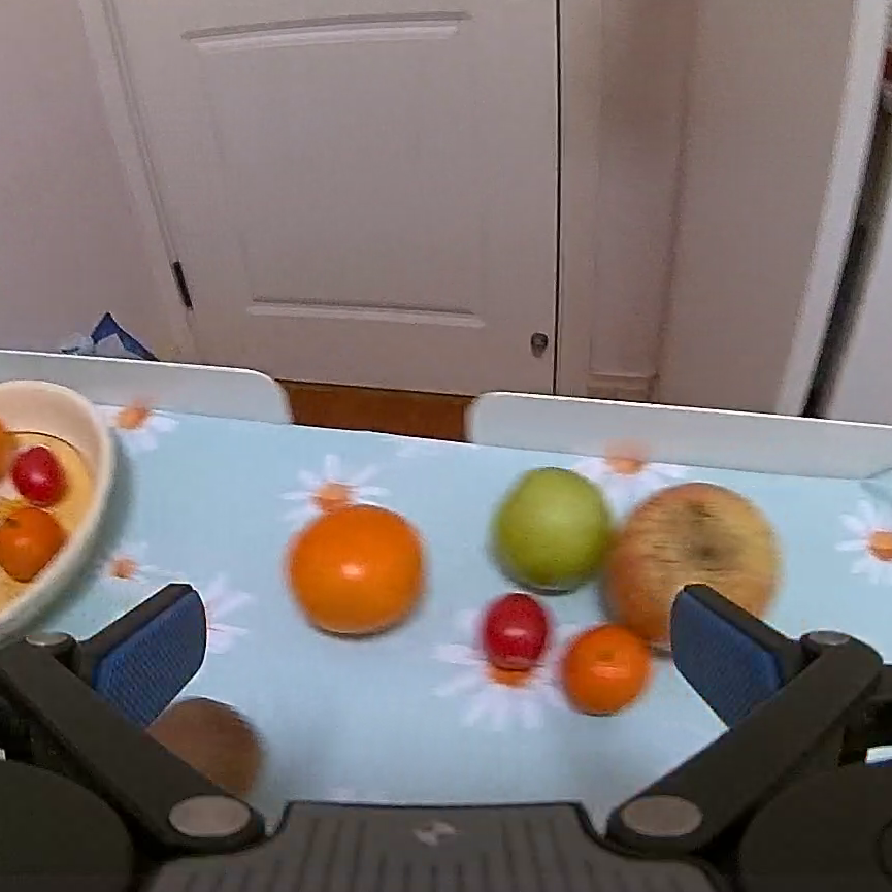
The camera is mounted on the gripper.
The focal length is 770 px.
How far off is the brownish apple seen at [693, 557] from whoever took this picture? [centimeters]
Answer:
Roughly 28.1 centimeters from the viewpoint.
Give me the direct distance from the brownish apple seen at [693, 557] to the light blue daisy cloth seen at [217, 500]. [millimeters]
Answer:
Straight line: 246 millimeters.
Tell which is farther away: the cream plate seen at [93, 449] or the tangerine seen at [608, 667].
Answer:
The farther one is the cream plate.
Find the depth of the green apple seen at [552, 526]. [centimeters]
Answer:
I'd estimate 31.8 centimeters.
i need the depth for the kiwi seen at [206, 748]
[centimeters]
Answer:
The camera is 26.1 centimeters from the kiwi seen at [206, 748].
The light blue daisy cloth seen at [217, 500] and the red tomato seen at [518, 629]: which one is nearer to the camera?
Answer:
That's the red tomato.
